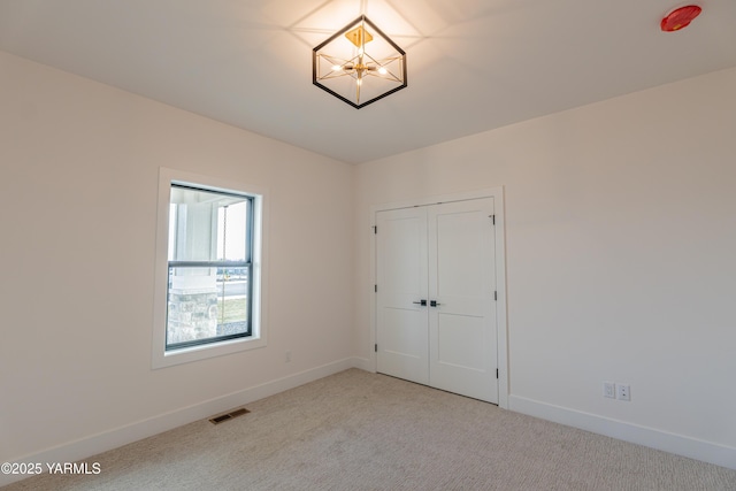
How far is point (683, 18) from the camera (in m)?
1.838
